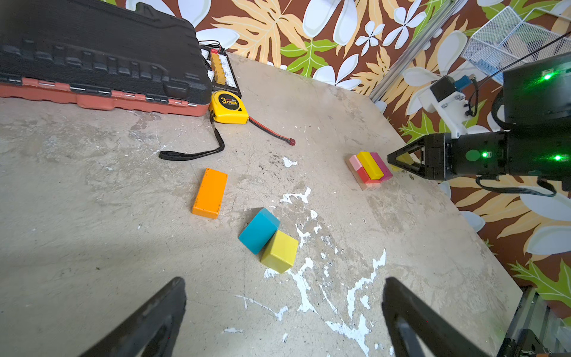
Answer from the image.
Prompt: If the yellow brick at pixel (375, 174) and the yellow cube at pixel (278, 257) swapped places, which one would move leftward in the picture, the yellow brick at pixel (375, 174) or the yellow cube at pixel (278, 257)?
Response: The yellow brick.

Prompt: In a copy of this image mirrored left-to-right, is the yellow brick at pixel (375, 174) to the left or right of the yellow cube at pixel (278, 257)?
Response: Left.

